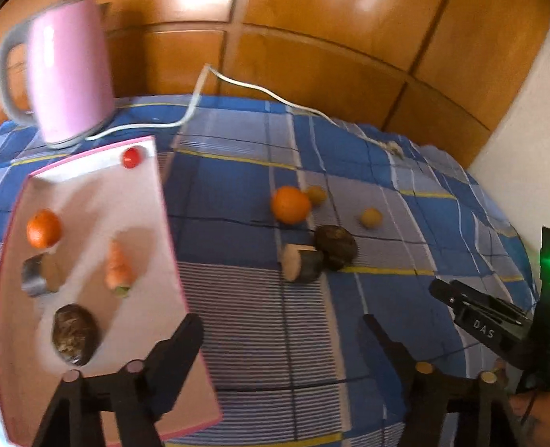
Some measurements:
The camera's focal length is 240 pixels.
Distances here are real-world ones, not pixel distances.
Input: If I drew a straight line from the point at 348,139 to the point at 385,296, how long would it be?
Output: About 0.280 meters.
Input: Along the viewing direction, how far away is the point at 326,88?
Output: About 0.455 meters.
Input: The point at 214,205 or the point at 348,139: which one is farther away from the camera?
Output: The point at 348,139.
